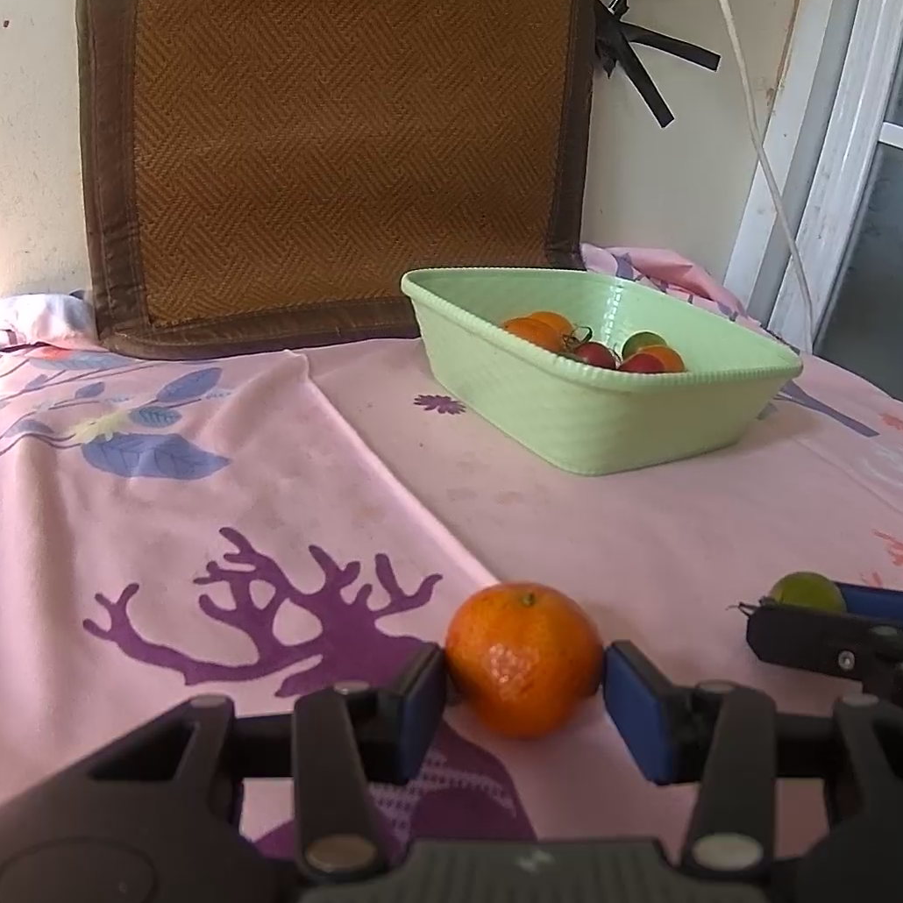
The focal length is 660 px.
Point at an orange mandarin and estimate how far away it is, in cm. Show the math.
Pixel: (522, 658)
Opposite edges: (491, 586), (562, 728)
Span in the image = √((562 - 491)² + (728 - 586)²) = 159 px
True span ≈ 3.7 cm
Depth = focal length · true span / span in the image = 660 · 3.7 / 159 = 15.4 cm
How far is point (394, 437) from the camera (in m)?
0.280
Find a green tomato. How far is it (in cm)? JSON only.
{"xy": [807, 590], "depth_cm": 19.5}
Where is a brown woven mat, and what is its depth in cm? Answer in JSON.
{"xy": [335, 122], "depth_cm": 37.7}
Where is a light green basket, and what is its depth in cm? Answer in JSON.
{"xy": [606, 421], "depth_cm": 25.9}
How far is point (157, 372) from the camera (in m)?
0.304
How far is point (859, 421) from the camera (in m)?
0.431
